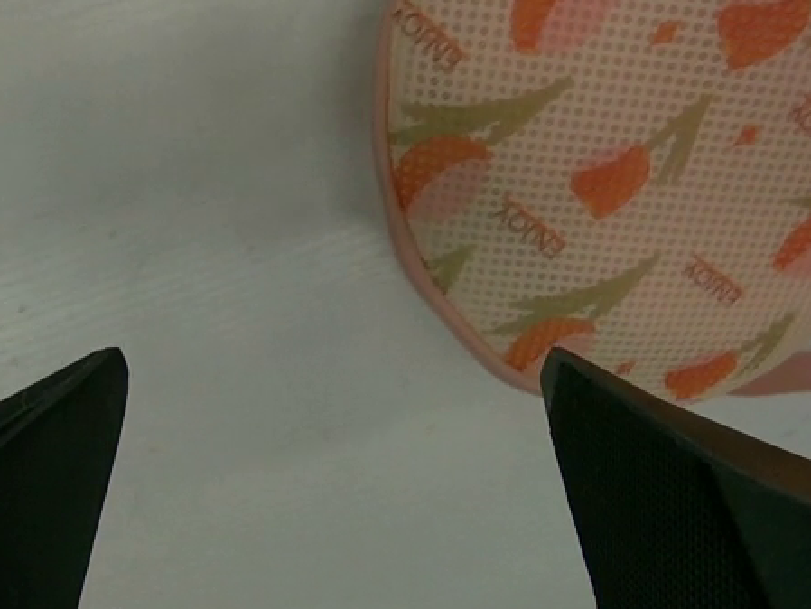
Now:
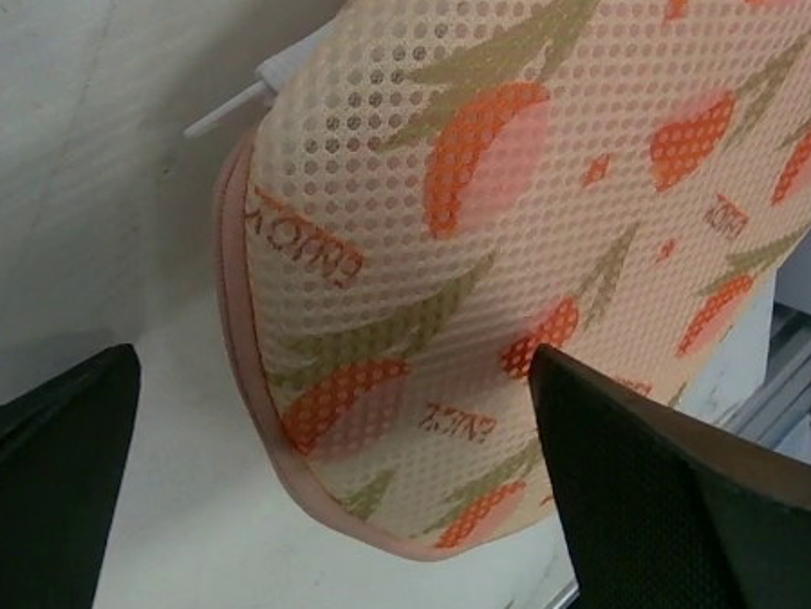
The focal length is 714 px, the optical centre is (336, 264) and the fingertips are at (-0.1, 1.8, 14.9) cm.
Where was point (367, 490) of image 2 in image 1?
[448, 259]
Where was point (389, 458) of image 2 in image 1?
[468, 235]
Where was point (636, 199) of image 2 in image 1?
[707, 71]
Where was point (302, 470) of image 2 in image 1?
[402, 224]
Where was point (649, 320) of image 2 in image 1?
[732, 208]
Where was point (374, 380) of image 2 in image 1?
[460, 156]
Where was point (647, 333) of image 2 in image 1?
[731, 221]
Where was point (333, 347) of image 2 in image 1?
[432, 117]
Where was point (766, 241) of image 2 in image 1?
out of view
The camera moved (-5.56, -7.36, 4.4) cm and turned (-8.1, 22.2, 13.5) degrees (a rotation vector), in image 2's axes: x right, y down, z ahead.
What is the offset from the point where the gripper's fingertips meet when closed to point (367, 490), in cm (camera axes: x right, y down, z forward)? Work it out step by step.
Match in image 1: (448, 259)
Lens distortion: small
Corrected for the turn = (448, 259) rotated by (8.1, -22.2, -13.5) degrees = (152, 163)
Shift in y = 163 - 490 = -327 px
Pixels from centre = 163 - 264 = -101 px
Depth = (focal length * move down - pixels from centre * move ahead) / shift = (714 * (-7.36) - (-101) * 4.4) / (-327) = (-5255.04 - (-444.4)) / (-327) = -4810.64 / (-327) = 14.7 cm
Right of the camera = (x - centre x) * depth / focal length = (367 - 336) * 14.7 / 714 = 0.6 cm
Down from the camera = (y - centre y) * depth / focal length = (490 - 264) * 14.7 / 714 = 4.7 cm
Offset = (right, down, depth) - fingertips = (0.6, 4.7, 14.7) - (-0.1, 1.8, 14.9) = (0.7, 2.9, -0.2) cm
Would closing now pinch that exact spot? maybe
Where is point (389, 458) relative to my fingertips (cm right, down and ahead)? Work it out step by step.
Match in image 1: (468, 235)
Lens distortion: small
Corrected for the turn = (468, 235) rotated by (8.1, -22.2, -13.5) degrees = (167, 134)
Shift in y = 134 - 458 = -324 px
Pixels from centre = 134 - 264 = -130 px
Depth = (focal length * move down - pixels from centre * move ahead) / shift = (714 * (-7.36) - (-130) * 4.4) / (-324) = (-5255.04 - (-572)) / (-324) = -4683.04 / (-324) = 14.5 cm
Right of the camera = (x - centre x) * depth / focal length = (389 - 336) * 14.5 / 714 = 1.1 cm
Down from the camera = (y - centre y) * depth / focal length = (458 - 264) * 14.5 / 714 = 3.9 cm
Offset = (right, down, depth) - fingertips = (1.1, 3.9, 14.5) - (-0.1, 1.8, 14.9) = (1.2, 2.1, -0.4) cm
Would closing now pinch that exact spot? maybe
